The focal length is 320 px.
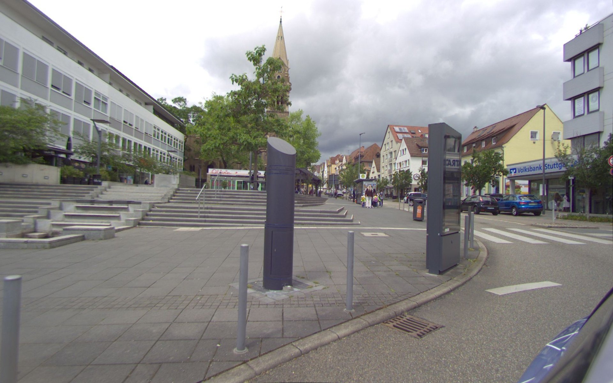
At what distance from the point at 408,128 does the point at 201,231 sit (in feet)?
247

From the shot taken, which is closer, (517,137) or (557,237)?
(557,237)

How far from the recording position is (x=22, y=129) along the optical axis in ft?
51.4

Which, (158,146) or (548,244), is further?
(158,146)

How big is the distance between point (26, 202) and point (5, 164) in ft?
18.3

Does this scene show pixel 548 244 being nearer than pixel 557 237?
Yes

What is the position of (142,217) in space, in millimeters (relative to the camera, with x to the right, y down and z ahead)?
(-6278, 1130, 12449)

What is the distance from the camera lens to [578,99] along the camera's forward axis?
28883mm

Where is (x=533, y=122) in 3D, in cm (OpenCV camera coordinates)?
(3015, -818, 4140)

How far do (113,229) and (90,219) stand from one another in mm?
2773

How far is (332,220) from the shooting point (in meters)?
13.3

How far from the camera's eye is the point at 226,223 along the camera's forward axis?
12.4 meters

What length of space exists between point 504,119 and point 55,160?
58.6 metres

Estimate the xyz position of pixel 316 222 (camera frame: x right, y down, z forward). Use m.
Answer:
(0.56, 1.37, 12.92)

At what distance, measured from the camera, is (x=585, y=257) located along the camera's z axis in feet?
23.3

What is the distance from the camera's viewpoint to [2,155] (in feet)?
52.8

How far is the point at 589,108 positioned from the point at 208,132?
32.2 meters

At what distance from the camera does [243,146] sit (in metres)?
16.1

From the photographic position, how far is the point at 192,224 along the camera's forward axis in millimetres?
12290

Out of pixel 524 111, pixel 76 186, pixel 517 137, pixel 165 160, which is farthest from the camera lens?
pixel 165 160

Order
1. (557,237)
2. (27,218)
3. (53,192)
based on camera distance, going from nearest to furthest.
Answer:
(557,237), (27,218), (53,192)

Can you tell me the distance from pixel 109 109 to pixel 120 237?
1267 inches

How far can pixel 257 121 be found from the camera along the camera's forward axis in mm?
18590
